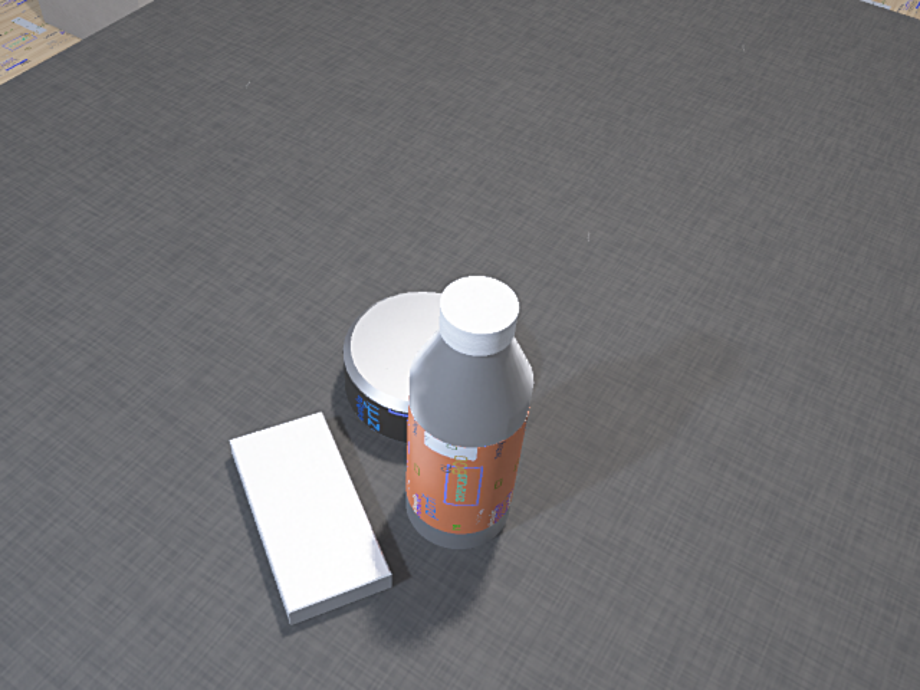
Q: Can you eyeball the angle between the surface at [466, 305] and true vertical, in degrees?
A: 90 degrees
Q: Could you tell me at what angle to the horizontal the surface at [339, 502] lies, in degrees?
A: 0 degrees
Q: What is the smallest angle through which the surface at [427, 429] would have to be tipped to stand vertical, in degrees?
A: 0 degrees
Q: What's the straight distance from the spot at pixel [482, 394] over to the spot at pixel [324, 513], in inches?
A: 5 in
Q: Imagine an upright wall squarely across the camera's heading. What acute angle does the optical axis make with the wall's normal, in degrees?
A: 49 degrees
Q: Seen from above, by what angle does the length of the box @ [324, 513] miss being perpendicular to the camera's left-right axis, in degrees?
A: 28 degrees
